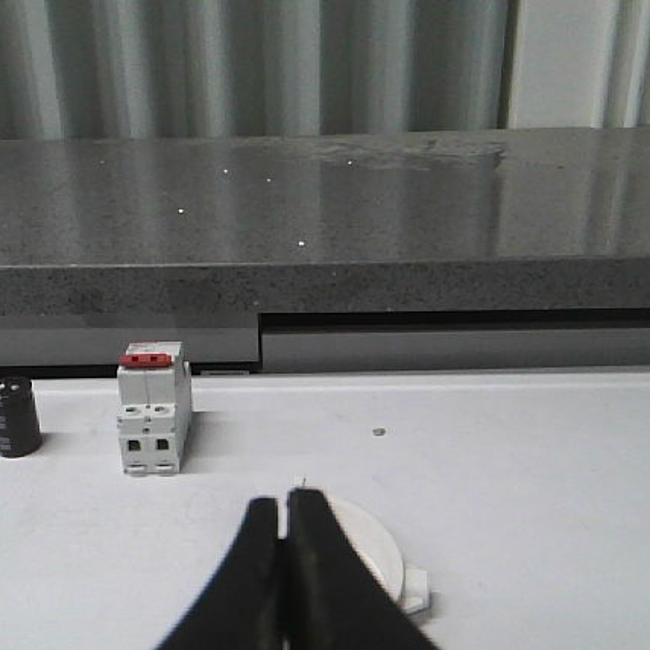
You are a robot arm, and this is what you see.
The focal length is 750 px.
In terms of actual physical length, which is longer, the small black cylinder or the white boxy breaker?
the white boxy breaker
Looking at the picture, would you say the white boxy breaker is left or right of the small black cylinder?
right
